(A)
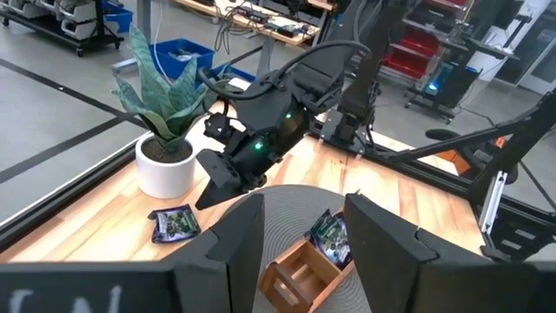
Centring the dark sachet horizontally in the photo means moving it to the right.
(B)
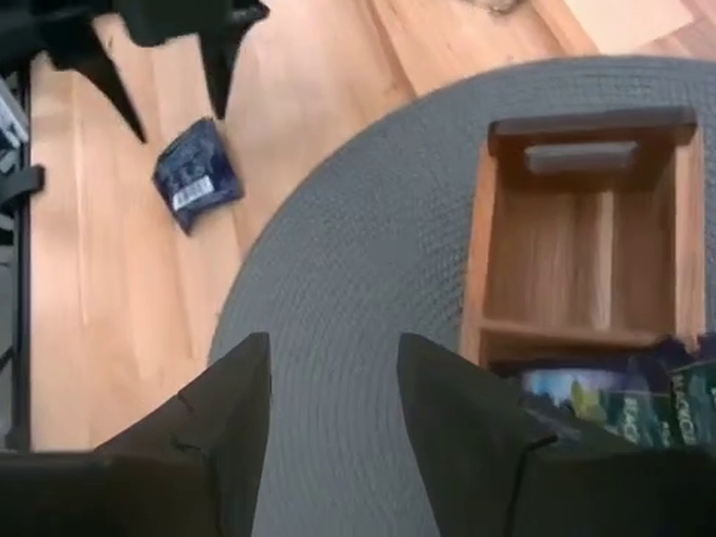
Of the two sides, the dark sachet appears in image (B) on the left.
